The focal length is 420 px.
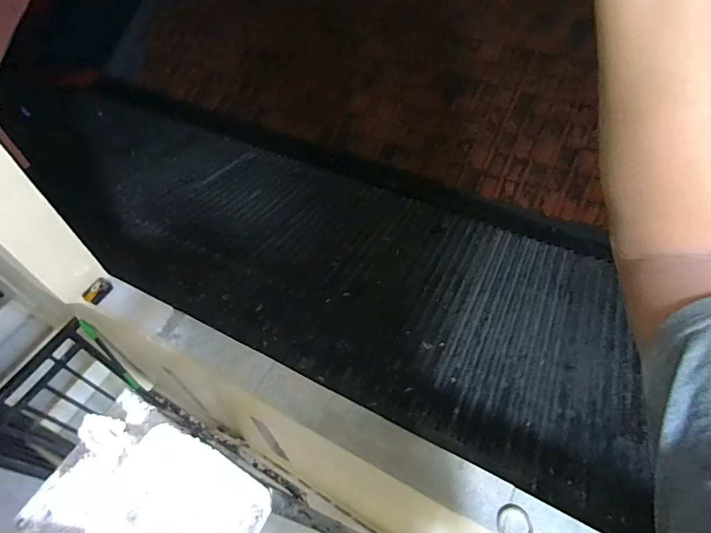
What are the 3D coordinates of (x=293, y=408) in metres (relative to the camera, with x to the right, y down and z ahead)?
(-0.207, 0.465, 1.369)

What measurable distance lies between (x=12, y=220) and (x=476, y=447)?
2441 mm

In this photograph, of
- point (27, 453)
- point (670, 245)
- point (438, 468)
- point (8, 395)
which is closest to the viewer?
point (670, 245)

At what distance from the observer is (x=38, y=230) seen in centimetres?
135.2

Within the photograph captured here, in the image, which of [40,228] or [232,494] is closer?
[232,494]

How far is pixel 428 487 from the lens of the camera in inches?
48.65

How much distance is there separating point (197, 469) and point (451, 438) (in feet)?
7.441

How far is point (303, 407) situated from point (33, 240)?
1072 millimetres

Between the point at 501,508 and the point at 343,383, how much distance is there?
1.437 m

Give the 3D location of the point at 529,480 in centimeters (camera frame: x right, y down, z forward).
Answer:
(95.7, 117.6, 235.0)

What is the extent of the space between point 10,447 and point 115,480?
6.894 ft

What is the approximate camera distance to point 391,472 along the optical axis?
4.106 ft

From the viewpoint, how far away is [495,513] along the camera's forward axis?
117.9 cm

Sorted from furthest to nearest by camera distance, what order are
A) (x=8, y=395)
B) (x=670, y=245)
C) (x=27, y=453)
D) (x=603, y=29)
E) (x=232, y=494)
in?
(x=27, y=453) > (x=8, y=395) > (x=232, y=494) > (x=670, y=245) > (x=603, y=29)

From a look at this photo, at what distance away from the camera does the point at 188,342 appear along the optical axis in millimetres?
1478

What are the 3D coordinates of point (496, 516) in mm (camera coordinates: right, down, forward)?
(387, 690, 1175)

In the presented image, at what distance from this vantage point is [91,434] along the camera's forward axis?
0.493 m

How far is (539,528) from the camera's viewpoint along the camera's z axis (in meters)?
1.149

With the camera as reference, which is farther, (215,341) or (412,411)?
(412,411)

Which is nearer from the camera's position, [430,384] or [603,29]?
[603,29]

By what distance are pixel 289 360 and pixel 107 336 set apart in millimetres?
1168

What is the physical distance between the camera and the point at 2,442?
1893 mm

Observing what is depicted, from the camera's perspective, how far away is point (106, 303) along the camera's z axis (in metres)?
1.714
